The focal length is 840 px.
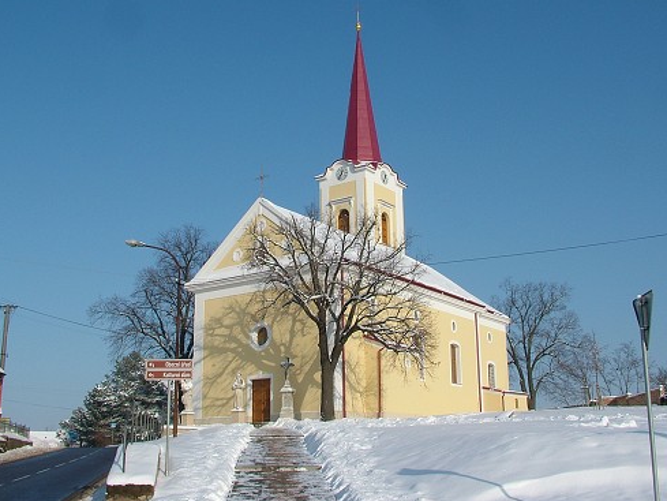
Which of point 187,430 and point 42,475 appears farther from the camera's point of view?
point 187,430

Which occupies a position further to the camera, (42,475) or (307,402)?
(307,402)

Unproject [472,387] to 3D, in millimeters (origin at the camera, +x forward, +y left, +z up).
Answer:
(45905, -7541, -7392)

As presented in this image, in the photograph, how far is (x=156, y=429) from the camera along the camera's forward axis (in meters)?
23.8

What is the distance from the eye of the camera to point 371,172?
4522cm

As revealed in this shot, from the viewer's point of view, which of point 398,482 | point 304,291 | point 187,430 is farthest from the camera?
point 304,291

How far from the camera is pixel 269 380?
3599 cm

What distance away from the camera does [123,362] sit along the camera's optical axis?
63339 mm

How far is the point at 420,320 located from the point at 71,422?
43628 mm

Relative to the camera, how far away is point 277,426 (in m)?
29.1

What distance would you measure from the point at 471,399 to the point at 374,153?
1435 centimetres

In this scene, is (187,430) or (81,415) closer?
(187,430)

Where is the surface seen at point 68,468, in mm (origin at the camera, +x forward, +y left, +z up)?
(26072, 8111, -6688)

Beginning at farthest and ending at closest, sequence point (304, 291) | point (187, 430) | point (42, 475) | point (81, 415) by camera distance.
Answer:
point (81, 415) > point (304, 291) > point (187, 430) > point (42, 475)

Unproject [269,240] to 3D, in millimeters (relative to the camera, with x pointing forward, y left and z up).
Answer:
(34699, 2634, 392)

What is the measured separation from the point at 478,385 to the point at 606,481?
35.5m

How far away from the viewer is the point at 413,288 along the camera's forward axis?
1586 inches

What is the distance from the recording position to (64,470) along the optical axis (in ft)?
83.7

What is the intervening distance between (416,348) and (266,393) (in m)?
6.78

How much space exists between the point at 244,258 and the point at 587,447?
2605cm

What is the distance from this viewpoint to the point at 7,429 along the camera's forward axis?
1838 inches

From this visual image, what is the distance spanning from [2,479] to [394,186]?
28675 millimetres

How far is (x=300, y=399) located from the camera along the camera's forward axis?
3485 centimetres
